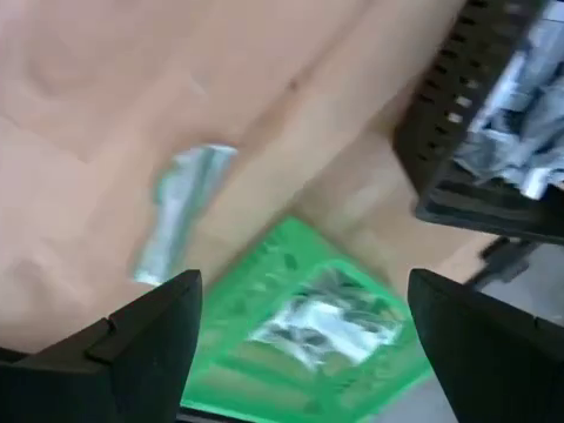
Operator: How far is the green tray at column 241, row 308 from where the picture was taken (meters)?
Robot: about 0.175 m
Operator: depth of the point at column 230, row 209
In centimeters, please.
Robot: about 19.5 cm
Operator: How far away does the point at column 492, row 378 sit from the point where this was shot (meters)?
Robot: about 0.074 m
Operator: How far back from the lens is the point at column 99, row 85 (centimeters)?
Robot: about 14.2 cm
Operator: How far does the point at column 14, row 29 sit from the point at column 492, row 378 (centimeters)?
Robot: about 16.8 cm
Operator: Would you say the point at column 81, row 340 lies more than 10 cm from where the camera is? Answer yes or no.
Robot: no
